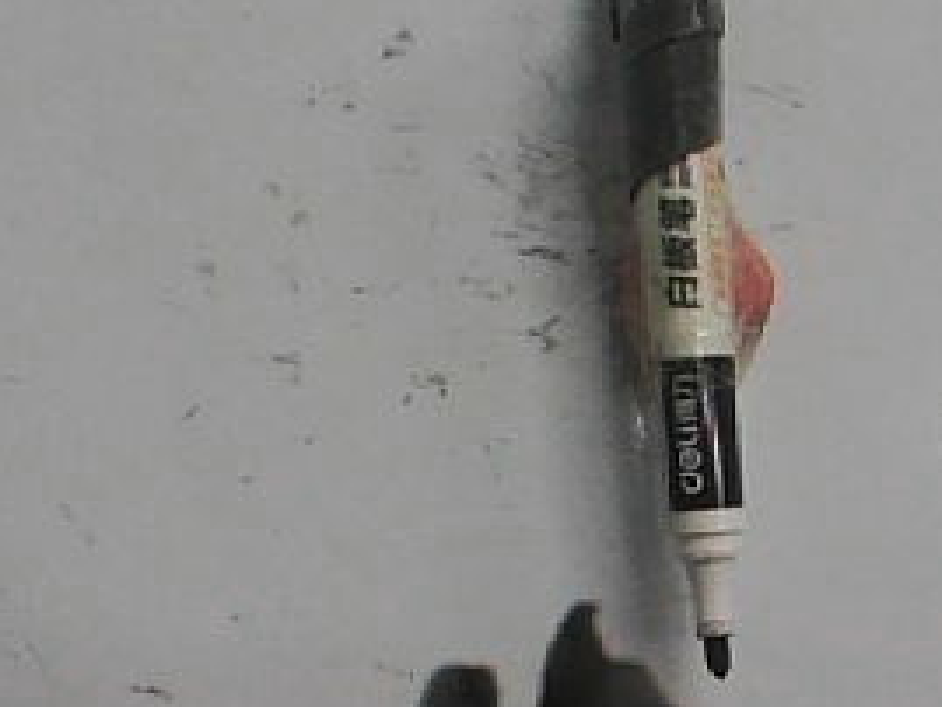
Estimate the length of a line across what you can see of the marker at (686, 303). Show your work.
True size ≈ 1.6 cm
Edge pixels: (645, 308), (732, 298)
Size in the image = √((732 - 645)² + (308 - 298)²) = 88 px
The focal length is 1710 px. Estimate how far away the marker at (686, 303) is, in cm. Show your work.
Depth = focal length · true size / size in the image = 1710 · 1.6 / 88 = 31.1 cm
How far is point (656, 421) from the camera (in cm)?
31.5
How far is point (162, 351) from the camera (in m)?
0.333
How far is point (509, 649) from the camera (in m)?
0.330
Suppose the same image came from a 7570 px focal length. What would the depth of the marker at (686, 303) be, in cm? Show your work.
Depth = focal length · true size / size in the image = 7570 · 1.6 / 88 = 137.6 cm
